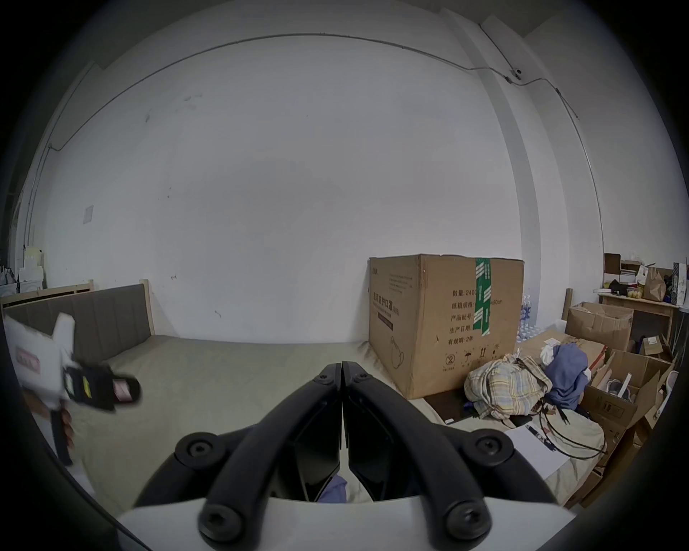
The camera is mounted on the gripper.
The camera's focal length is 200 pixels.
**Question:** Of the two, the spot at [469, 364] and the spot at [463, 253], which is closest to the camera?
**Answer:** Out of the spot at [469, 364] and the spot at [463, 253], closest to the camera is the spot at [469, 364].

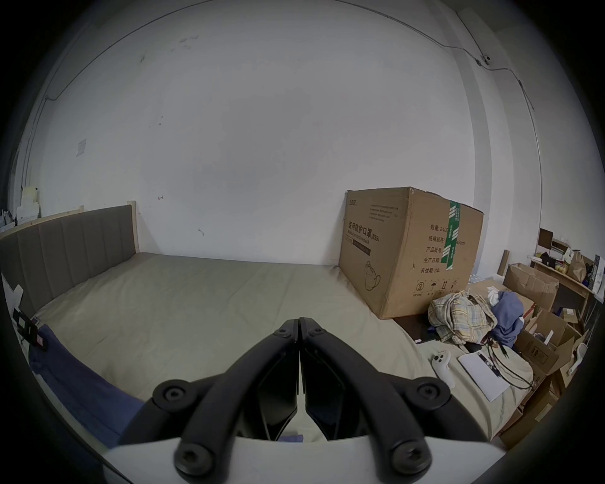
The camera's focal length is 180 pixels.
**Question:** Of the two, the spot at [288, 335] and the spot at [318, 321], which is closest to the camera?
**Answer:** Out of the spot at [288, 335] and the spot at [318, 321], closest to the camera is the spot at [288, 335].

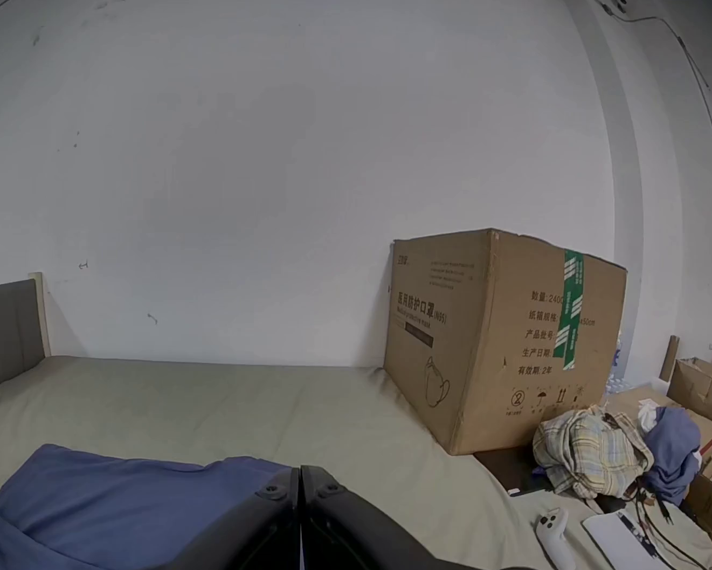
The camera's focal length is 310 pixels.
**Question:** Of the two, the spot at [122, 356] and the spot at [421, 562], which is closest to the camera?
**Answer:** Out of the spot at [122, 356] and the spot at [421, 562], closest to the camera is the spot at [421, 562].

